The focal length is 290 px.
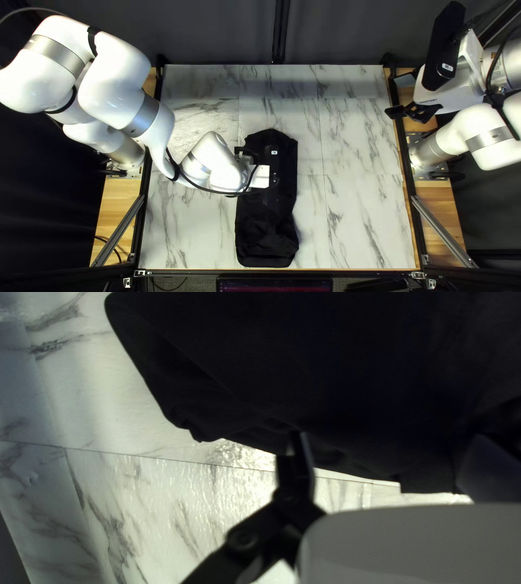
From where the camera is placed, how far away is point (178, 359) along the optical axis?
161 millimetres

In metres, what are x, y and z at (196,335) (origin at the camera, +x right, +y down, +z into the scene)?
(-0.029, -0.048, 0.129)

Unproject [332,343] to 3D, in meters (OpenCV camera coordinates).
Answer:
(0.029, -0.042, 0.120)

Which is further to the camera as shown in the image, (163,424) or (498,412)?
(163,424)

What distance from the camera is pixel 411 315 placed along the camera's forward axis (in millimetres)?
111

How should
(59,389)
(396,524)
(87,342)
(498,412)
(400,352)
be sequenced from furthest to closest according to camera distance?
(59,389) → (87,342) → (498,412) → (400,352) → (396,524)

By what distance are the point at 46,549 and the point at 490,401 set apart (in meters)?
0.494

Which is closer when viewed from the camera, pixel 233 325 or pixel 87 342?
pixel 233 325

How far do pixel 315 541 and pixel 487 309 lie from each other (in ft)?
0.342

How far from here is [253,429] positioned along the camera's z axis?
0.204 metres

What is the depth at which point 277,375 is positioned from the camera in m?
0.129

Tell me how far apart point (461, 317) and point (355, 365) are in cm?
4.0

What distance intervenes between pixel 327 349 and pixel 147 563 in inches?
12.38

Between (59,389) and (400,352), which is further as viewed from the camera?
(59,389)

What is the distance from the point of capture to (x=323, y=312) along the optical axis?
116 millimetres

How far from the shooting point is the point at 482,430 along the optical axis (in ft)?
0.481

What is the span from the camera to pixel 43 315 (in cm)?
25.3

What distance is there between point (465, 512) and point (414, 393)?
64mm

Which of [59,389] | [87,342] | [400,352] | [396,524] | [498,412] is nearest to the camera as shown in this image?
[396,524]

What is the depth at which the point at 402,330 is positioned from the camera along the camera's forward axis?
11.3 cm

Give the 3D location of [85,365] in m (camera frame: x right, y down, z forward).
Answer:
(-0.155, -0.071, 0.258)

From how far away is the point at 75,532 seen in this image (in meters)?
0.355

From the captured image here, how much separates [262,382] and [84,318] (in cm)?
19.7
